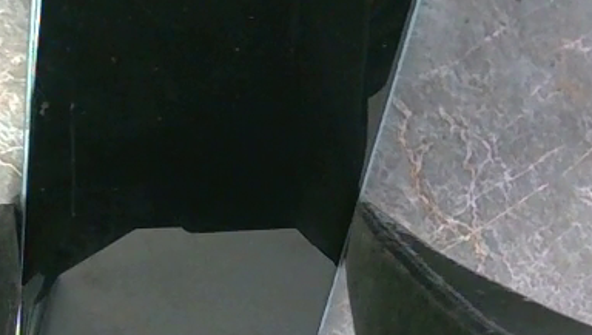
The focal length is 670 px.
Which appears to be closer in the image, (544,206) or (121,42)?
(121,42)

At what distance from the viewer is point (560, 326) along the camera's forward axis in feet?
0.291

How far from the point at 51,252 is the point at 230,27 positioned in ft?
0.218

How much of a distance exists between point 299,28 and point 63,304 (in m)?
0.085

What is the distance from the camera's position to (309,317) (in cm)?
16.8

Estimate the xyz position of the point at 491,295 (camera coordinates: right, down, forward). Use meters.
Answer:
(0.027, 0.018, 0.099)

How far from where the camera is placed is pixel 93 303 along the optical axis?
0.510 feet

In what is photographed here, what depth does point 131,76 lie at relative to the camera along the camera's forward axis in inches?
5.17

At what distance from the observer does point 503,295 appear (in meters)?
0.100

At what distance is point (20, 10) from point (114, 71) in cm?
2.2

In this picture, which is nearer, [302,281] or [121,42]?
[121,42]

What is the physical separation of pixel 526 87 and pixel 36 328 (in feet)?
0.408

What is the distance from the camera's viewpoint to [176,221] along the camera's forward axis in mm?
148

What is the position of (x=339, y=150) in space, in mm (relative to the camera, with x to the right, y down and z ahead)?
(9, -4, 147)

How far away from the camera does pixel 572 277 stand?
0.173 m

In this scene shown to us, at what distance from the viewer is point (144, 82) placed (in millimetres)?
132

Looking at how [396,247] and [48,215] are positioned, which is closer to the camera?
[396,247]
